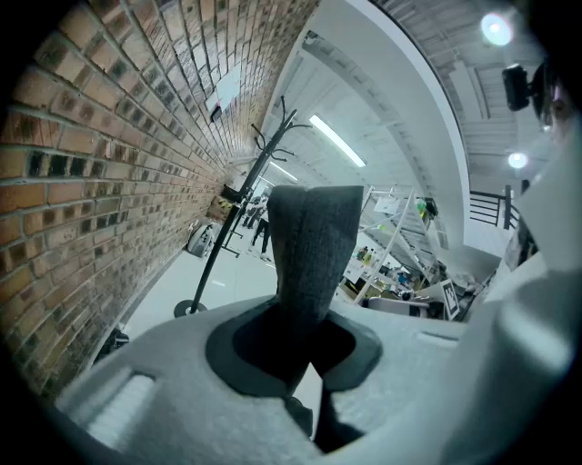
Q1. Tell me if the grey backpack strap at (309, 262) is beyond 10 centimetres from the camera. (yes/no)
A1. no

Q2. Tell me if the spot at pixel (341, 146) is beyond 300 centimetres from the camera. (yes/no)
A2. no

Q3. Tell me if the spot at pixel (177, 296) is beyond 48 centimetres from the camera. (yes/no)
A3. yes

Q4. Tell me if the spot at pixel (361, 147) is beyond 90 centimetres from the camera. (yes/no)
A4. yes

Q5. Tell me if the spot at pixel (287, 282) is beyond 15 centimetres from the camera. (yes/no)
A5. no

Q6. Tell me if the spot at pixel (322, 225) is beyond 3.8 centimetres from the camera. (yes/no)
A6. yes

